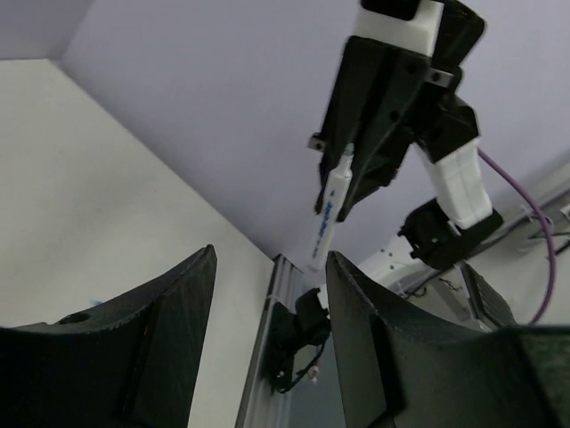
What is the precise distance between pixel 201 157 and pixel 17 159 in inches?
15.57

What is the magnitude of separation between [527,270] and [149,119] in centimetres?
113.0

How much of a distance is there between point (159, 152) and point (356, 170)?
2.441ft

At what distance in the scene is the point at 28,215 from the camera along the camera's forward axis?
491mm

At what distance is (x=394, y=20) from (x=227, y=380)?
1.795 feet

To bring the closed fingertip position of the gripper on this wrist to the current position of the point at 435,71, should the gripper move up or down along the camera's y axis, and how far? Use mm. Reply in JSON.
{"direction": "up", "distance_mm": 120}

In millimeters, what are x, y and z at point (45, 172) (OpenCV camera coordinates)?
(-387, -71, 561)

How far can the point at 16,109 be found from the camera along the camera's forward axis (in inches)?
23.57

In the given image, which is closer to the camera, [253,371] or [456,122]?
[456,122]

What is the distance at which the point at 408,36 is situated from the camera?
0.236 meters

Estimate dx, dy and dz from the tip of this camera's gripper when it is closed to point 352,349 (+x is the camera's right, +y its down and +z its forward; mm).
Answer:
(25, 19, -53)

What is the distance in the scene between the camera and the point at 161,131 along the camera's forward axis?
0.845 metres

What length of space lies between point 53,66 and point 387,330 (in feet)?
3.038

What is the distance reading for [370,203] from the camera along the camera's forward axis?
883 mm

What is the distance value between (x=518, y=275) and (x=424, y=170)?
502mm

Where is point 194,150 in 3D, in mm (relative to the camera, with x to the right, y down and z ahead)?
(-220, -163, 860)

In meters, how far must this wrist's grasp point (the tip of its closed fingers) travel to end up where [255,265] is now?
0.708

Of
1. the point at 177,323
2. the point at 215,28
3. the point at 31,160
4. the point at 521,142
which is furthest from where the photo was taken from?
the point at 521,142

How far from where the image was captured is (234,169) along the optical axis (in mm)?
873

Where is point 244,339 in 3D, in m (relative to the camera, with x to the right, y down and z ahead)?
(-0.074, 0.232, 0.656)

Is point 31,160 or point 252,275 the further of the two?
point 252,275

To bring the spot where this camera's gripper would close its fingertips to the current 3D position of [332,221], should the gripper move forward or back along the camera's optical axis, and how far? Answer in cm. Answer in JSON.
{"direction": "forward", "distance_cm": 8.2}

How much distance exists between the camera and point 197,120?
827mm

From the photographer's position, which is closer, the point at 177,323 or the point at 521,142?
the point at 177,323

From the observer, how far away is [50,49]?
736 mm

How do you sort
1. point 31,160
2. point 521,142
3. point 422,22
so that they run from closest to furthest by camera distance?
point 422,22 → point 31,160 → point 521,142

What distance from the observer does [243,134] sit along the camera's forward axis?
2.727 feet
